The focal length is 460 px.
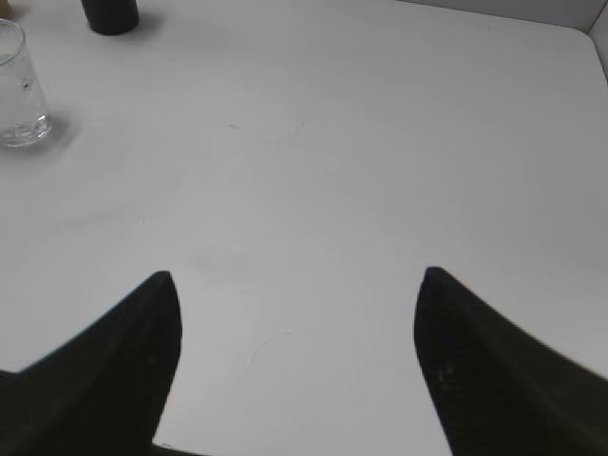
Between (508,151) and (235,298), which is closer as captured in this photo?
(235,298)

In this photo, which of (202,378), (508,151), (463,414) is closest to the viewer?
(463,414)

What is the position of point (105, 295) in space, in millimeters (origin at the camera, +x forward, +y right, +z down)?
(353, -151, 64)

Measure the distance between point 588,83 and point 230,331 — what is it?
49.7 cm

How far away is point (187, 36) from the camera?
552 millimetres

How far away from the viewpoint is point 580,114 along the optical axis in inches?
20.26

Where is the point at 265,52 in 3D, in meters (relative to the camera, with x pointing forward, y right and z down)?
(0.544, -0.047, -0.184)

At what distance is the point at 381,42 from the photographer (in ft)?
1.87

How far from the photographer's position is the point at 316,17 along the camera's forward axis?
1.948 feet

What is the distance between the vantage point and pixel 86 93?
484 millimetres

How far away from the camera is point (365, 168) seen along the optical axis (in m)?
0.45

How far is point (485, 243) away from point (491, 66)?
0.26m

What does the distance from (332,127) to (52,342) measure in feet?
1.01

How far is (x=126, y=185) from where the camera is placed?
0.42 meters

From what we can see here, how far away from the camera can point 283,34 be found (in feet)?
1.86

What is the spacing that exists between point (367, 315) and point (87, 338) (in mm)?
290

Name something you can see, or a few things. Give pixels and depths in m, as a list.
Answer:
- cup [19, 89]: 0.397 m

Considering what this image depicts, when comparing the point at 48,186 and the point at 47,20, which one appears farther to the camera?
the point at 47,20
